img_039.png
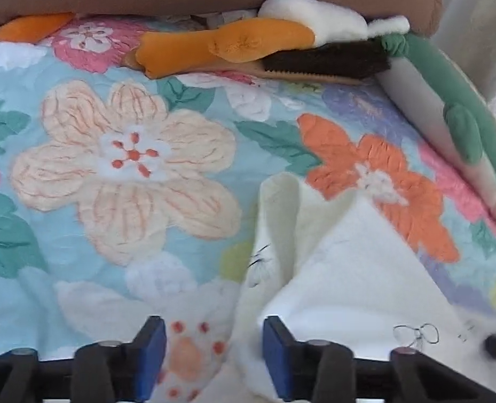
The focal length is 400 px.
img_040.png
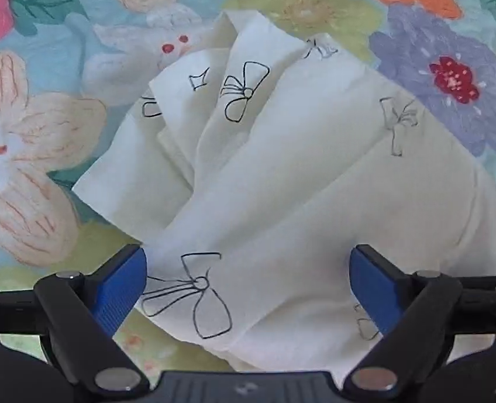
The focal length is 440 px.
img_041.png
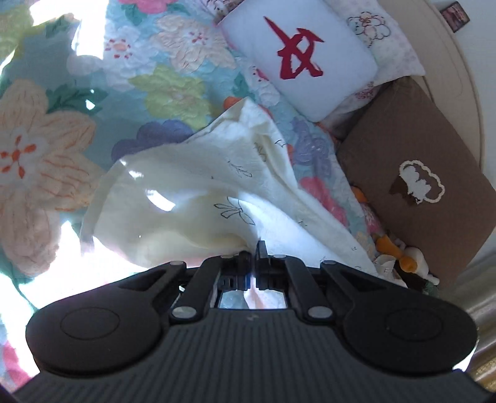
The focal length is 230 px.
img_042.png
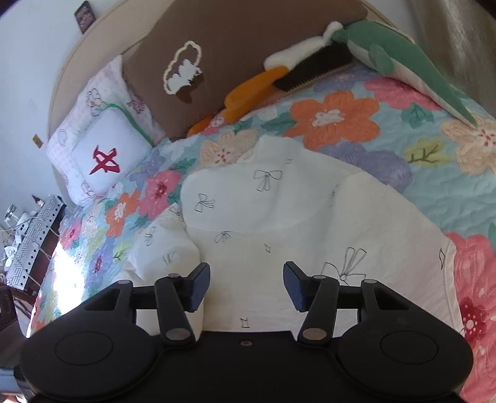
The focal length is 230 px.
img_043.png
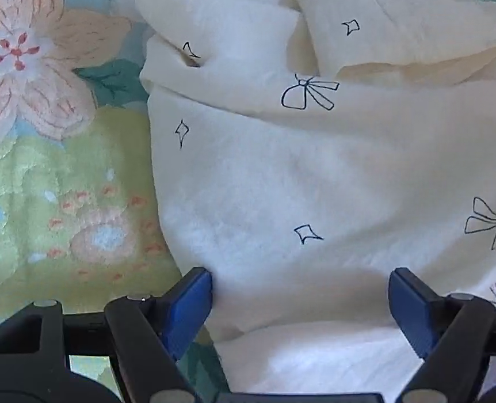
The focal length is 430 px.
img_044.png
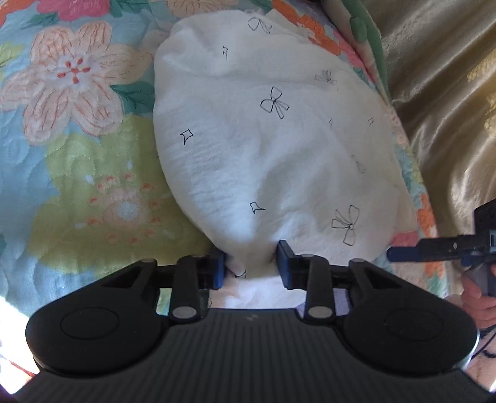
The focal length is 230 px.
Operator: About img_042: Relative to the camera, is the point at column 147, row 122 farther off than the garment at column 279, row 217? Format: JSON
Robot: {"result": true}
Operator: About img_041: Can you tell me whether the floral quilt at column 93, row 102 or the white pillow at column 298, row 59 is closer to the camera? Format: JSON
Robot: {"result": "floral quilt"}
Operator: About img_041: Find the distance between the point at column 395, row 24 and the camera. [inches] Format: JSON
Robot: {"result_in": 14.9}
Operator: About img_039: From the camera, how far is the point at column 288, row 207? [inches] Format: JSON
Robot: {"result_in": 9.9}
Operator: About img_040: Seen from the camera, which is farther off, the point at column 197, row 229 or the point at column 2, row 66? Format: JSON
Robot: {"result": "point at column 2, row 66"}
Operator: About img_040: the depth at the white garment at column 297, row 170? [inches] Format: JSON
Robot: {"result_in": 6.0}
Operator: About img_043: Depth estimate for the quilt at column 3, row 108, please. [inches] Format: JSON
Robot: {"result_in": 8.1}
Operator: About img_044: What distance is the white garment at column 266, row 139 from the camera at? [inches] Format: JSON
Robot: {"result_in": 6.4}
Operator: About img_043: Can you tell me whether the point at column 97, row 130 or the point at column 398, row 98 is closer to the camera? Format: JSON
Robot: {"result": "point at column 398, row 98"}
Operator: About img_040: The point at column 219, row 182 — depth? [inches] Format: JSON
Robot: {"result_in": 5.9}
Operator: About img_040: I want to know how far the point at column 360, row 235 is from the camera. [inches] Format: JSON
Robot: {"result_in": 6.1}
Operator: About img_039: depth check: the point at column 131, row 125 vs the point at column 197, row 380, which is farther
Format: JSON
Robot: {"result": "point at column 131, row 125"}
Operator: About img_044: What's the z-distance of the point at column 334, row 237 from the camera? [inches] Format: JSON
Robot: {"result_in": 6.8}
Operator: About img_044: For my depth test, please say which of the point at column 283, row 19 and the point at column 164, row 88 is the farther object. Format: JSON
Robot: {"result": "point at column 283, row 19"}
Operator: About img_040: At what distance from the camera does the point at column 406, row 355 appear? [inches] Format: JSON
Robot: {"result_in": 2.7}
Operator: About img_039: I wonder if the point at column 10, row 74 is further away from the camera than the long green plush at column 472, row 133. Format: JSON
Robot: {"result": false}
